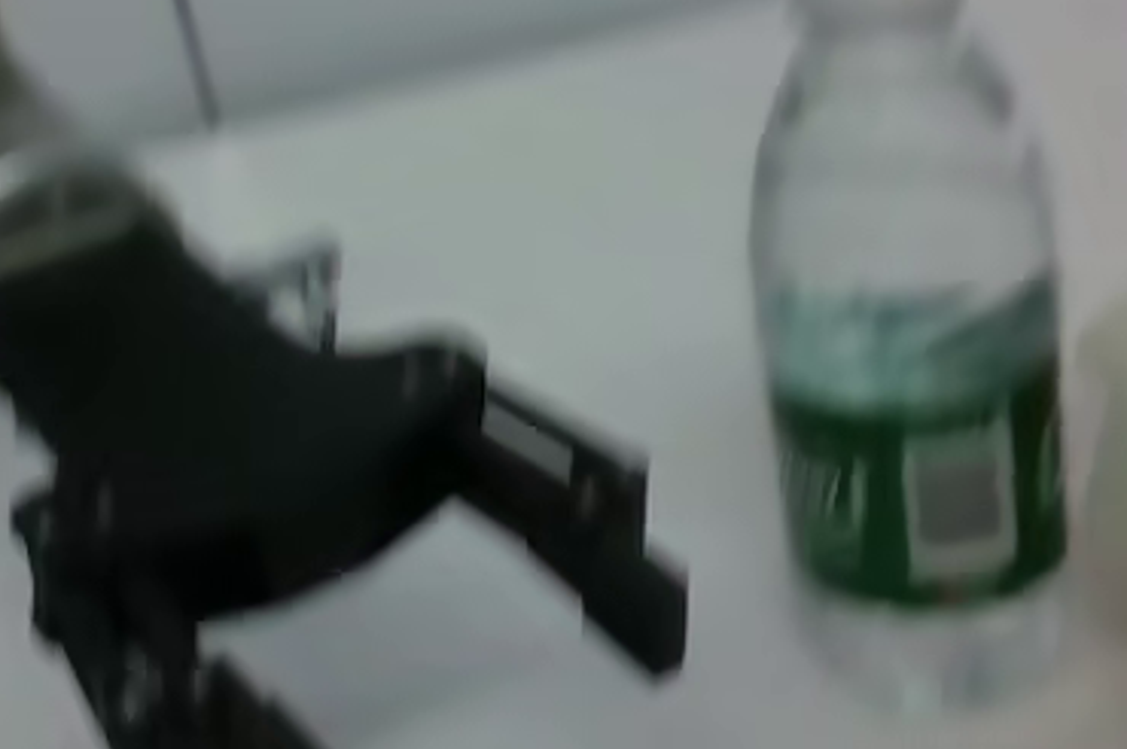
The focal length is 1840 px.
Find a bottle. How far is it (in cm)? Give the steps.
Position in the image: (906, 269)
Opposite edges: (757, 310), (1054, 280)
Size in the image = √((1054 − 757)² + (310 − 280)²) = 299 px
Physical size ≈ 5.7 cm
Depth = focal length × physical size ÷ size in the image = 1840 × 5.7 ÷ 299 = 35.1 cm
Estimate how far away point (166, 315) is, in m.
0.350
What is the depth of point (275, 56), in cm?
83.3
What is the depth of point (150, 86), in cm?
83.4
